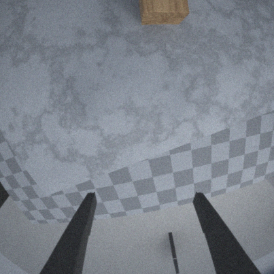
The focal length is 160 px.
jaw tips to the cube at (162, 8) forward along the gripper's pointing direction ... 0.055 m
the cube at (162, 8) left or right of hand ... right
